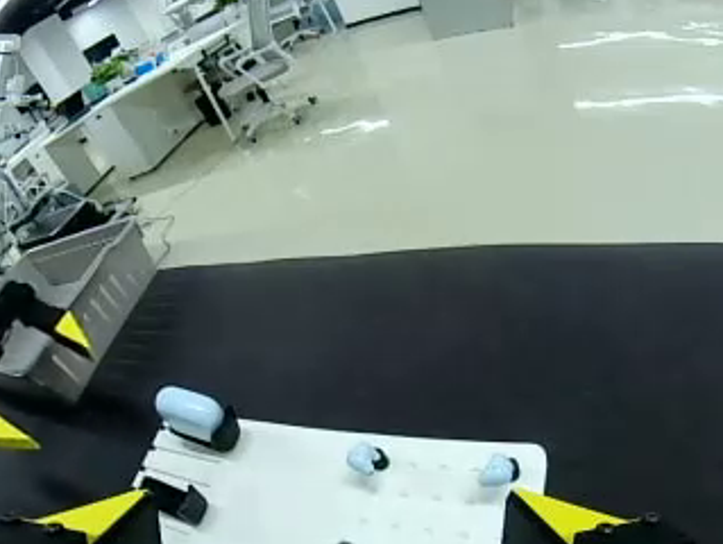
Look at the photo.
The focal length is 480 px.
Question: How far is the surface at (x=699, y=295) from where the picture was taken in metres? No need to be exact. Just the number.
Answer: 0.3

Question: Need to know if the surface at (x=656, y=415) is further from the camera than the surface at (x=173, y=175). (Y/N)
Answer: N

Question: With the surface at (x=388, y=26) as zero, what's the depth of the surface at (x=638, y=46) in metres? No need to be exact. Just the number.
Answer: -2.2

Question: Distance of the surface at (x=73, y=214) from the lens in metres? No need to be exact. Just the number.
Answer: 1.9

